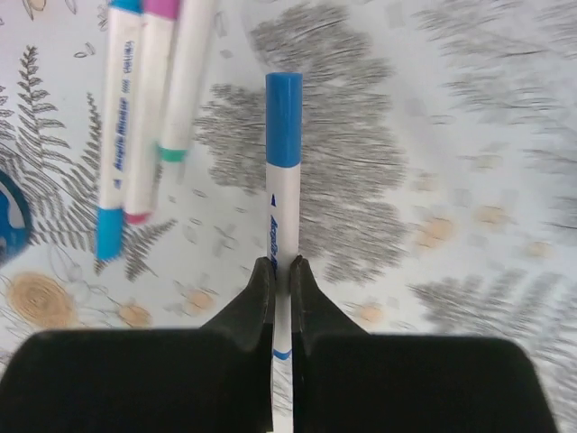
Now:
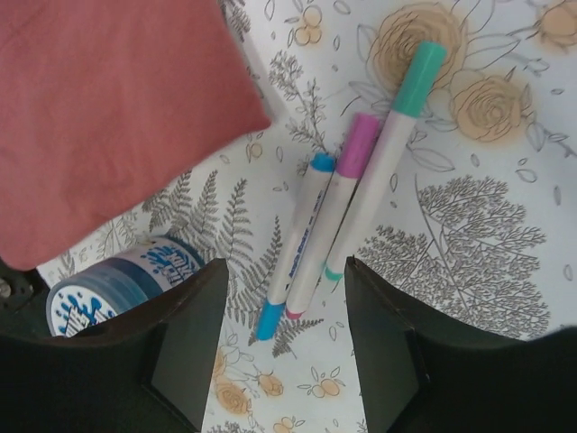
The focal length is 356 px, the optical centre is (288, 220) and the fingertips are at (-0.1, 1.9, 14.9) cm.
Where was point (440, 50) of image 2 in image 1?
out of view
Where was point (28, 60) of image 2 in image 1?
out of view
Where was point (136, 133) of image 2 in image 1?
out of view
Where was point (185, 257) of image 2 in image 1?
out of view
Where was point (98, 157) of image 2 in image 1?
out of view
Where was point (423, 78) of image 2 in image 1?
out of view
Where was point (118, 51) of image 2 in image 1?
out of view
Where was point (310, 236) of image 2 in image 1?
[133, 110]
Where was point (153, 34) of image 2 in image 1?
out of view
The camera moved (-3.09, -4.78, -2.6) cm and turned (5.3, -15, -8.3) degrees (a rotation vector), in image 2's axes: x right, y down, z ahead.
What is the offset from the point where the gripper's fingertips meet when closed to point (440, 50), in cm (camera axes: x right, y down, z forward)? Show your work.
Same point in image 1: out of view, so can't triangulate
Depth by eye ≈ 14.6 cm
Right of the camera = (x - centre x) × depth / focal length = (440 - 288) × 14.6 / 356 = 6.2 cm
Down from the camera = (y - centre y) × depth / focal length = (50 - 220) × 14.6 / 356 = -7.0 cm
Offset = (right, down, depth) - fingertips = (6.2, -7.0, 14.6) - (-0.1, 1.9, 14.9) = (6.3, -8.9, -0.3) cm
Between the fingers? no
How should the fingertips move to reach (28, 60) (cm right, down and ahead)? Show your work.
Same point in image 1: out of view, so can't triangulate
Depth by eye ≈ 21.1 cm
Right of the camera ≈ -15.7 cm
Down from the camera ≈ -9.6 cm
Offset = (right, down, depth) - fingertips = (-15.7, -9.6, 21.1) - (-0.1, 1.9, 14.9) = (-15.6, -11.5, 6.2) cm
Between the fingers? no
